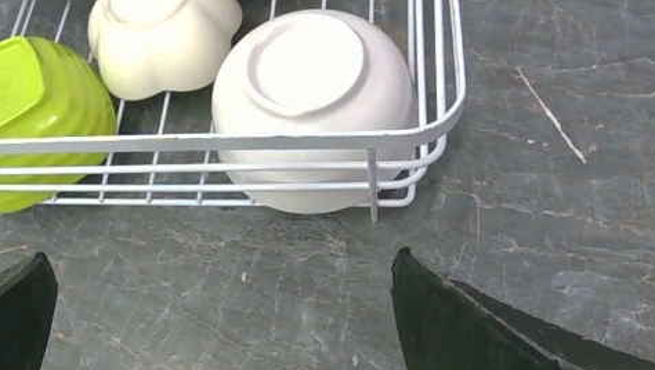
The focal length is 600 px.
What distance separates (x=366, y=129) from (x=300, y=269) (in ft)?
0.288

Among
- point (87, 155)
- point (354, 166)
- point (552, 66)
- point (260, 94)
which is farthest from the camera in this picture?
point (552, 66)

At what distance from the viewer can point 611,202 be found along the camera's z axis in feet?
1.055

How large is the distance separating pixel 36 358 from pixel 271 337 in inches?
7.32

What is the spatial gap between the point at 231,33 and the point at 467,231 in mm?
173

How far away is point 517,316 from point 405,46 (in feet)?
0.969

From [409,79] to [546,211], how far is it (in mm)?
98

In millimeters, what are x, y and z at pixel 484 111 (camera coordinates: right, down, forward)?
(86, -41, 354)

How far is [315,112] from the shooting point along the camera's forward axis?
0.895 ft

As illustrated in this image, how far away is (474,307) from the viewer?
108mm

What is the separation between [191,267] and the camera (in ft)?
1.069

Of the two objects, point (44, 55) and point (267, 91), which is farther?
point (44, 55)

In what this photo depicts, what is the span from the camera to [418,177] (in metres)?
0.279

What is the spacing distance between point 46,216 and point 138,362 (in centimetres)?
11.7

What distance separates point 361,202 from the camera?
0.307 metres

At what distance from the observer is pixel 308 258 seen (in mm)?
321

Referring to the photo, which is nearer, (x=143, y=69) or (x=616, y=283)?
(x=616, y=283)

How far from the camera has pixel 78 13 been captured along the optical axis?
43.2cm

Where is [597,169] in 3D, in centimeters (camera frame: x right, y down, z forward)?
(13.5, -0.8, 33.1)

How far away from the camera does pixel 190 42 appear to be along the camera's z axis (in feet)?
1.079

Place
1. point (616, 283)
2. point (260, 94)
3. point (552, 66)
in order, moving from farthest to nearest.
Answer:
point (552, 66) > point (616, 283) > point (260, 94)

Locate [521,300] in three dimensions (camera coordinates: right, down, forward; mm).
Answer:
(91, 55, 302)

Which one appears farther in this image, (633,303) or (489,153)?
(489,153)
